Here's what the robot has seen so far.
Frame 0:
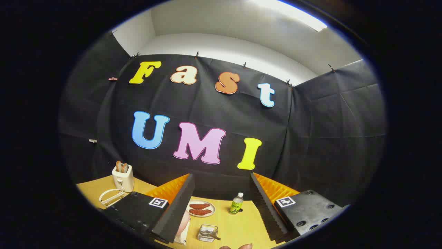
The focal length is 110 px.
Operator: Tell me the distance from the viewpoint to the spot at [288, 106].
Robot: 1.010 metres
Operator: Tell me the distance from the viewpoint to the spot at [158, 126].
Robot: 0.765 metres
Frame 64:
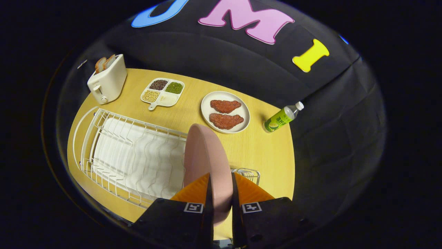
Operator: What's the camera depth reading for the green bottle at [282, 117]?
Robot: 0.380 metres
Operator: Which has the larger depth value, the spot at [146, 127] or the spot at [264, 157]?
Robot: The spot at [264, 157]
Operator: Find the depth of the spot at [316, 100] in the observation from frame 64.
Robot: 0.607 metres
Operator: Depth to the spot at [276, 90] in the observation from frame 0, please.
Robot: 1.014 metres
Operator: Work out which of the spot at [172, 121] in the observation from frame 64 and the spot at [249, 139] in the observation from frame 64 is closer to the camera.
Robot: The spot at [172, 121] in the observation from frame 64
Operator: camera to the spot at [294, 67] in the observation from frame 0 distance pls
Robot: 1.290 metres
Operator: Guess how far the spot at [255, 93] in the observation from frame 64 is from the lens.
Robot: 0.684 metres
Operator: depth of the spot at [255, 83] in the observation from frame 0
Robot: 0.977 metres
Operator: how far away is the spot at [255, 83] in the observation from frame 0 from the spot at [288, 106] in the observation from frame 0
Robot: 0.441 metres
